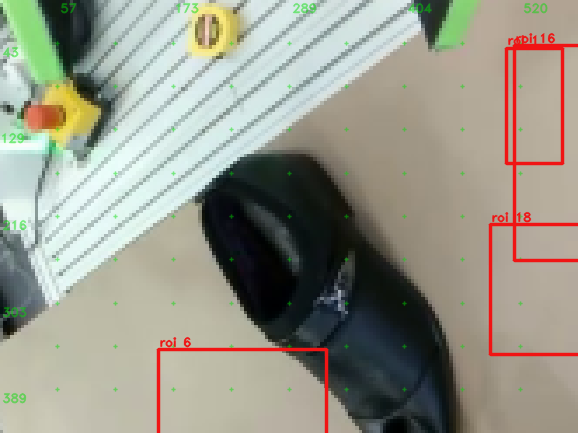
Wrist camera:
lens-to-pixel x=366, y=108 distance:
466 mm
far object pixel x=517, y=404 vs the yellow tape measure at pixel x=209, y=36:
the yellow tape measure at pixel x=209, y=36
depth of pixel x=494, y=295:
426 mm
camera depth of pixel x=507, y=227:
415 mm
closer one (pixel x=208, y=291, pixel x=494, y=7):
pixel x=494, y=7
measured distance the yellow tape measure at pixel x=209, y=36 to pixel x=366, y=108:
302 mm
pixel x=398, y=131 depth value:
453 mm
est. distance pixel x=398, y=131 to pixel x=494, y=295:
135 mm
